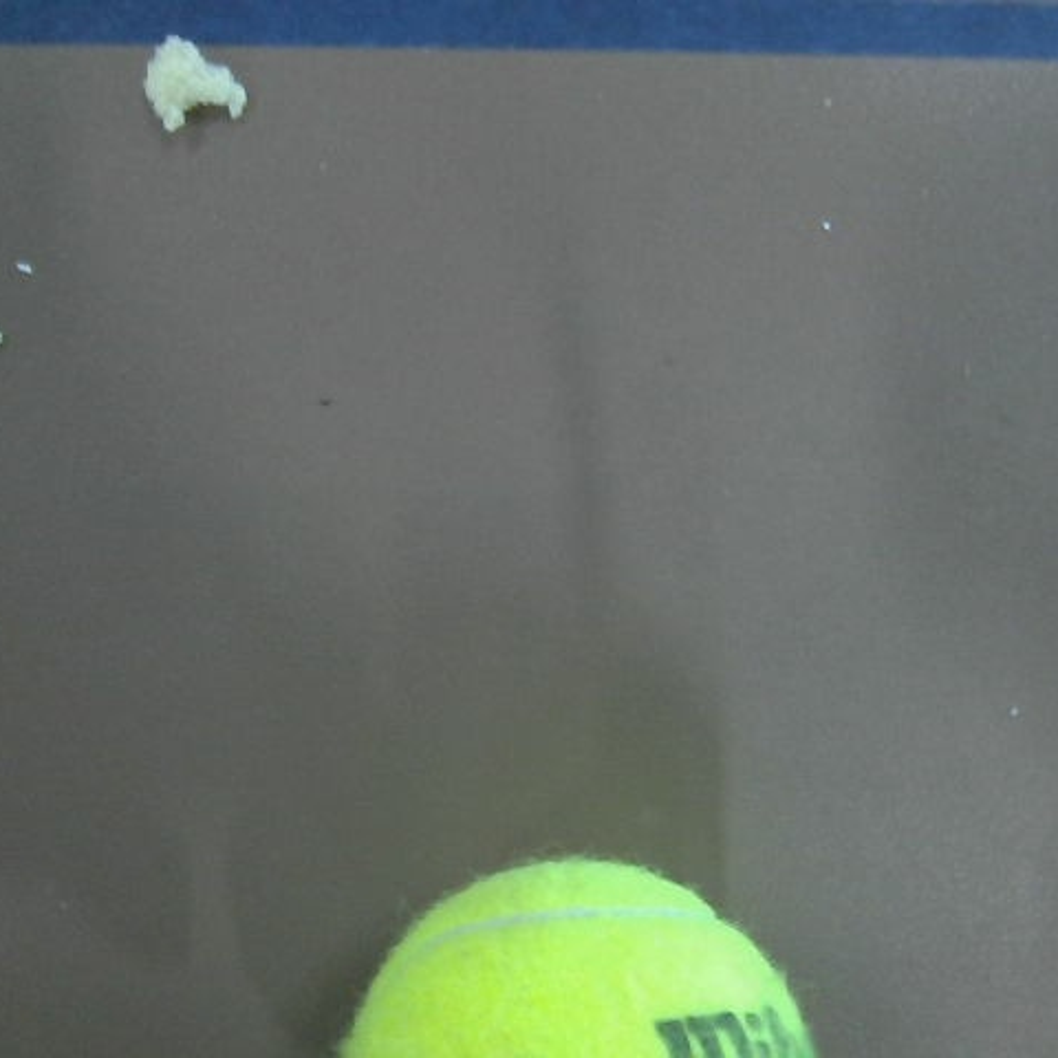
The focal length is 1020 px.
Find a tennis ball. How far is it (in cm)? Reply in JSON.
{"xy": [560, 957], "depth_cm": 13.9}
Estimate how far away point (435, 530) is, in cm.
17.7
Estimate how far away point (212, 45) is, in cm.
17.4
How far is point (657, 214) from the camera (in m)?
0.176
